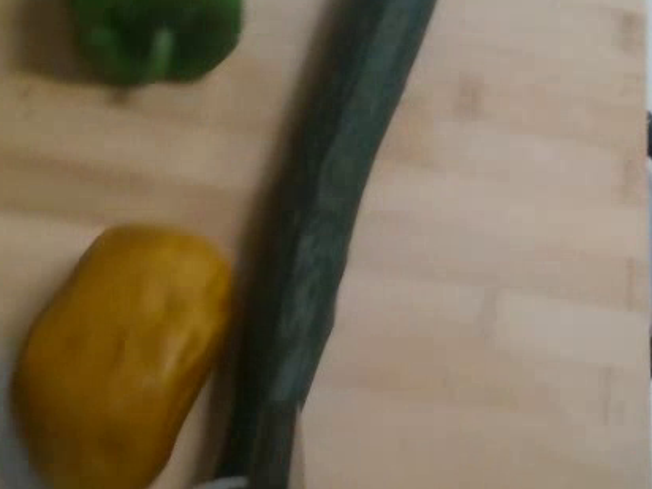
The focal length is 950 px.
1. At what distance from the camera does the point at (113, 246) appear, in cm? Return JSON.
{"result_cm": 33.5}
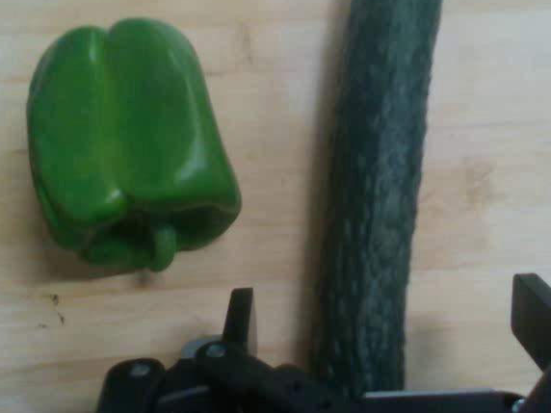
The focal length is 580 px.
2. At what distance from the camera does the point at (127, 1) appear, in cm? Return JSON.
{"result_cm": 26.8}
